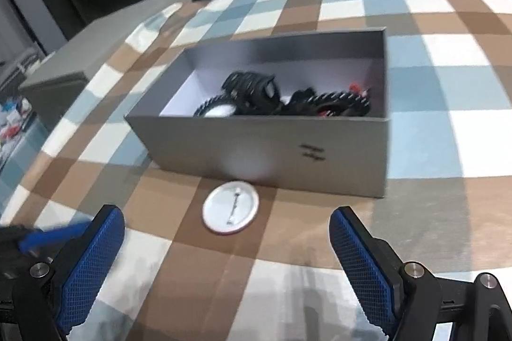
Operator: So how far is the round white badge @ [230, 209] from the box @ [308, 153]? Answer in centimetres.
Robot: 6.9 cm
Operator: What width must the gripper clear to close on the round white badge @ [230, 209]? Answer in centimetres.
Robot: 4.1 cm
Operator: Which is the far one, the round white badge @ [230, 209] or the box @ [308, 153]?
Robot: The round white badge
